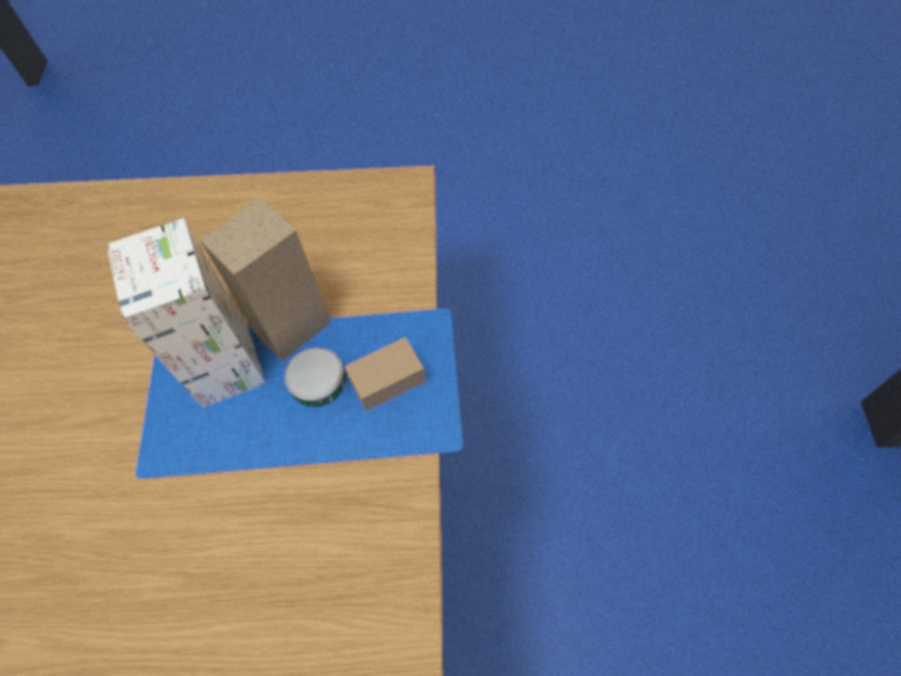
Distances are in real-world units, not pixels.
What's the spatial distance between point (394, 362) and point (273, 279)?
21 cm.

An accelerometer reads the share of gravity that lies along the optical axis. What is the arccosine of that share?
29 degrees.

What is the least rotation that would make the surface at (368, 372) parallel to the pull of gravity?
90 degrees.

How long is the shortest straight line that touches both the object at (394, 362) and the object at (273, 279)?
10 cm.

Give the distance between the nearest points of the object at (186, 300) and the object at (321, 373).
4 cm.

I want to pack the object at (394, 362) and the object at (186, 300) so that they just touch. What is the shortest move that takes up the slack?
13 cm.

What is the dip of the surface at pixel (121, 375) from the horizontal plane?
0 degrees.

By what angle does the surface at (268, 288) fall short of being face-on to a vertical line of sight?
90 degrees.

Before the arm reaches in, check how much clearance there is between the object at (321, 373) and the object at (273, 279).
2 cm.

